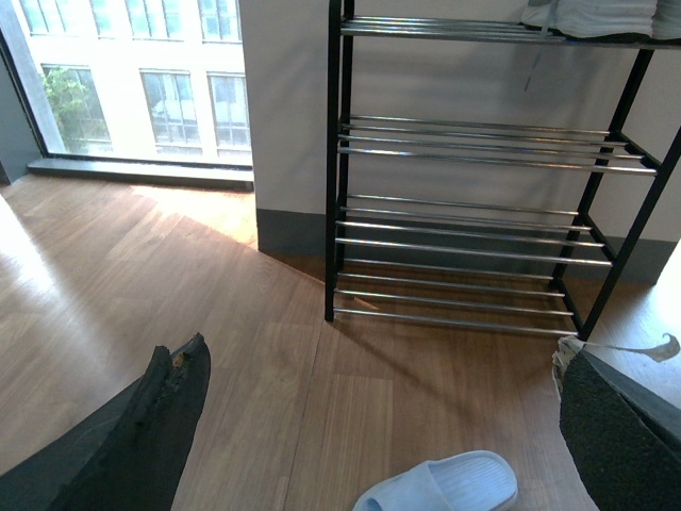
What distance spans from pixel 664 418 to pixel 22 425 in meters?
0.829

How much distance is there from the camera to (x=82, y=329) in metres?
0.815

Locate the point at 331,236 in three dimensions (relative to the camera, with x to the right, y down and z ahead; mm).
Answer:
(-15, -44, 766)

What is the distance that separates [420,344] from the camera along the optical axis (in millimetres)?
800

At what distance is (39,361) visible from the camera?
0.749 m

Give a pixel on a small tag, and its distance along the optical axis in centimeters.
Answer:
[529,70], 75.2 centimeters

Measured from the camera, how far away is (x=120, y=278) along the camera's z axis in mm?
951

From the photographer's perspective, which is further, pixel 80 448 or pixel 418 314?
pixel 418 314

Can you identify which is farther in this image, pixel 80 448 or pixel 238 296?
pixel 238 296

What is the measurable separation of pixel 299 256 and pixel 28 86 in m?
1.108

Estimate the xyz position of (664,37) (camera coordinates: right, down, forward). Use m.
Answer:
(0.392, -0.270, 0.509)

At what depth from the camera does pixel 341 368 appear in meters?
0.747

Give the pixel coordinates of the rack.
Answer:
[342,160]

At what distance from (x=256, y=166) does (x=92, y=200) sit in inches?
25.12

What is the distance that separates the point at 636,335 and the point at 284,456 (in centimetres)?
71.1

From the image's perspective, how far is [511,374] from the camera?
743 millimetres

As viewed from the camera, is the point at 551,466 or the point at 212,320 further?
the point at 212,320

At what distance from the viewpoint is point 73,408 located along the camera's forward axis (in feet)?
2.223

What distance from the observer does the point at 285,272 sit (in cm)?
98.6
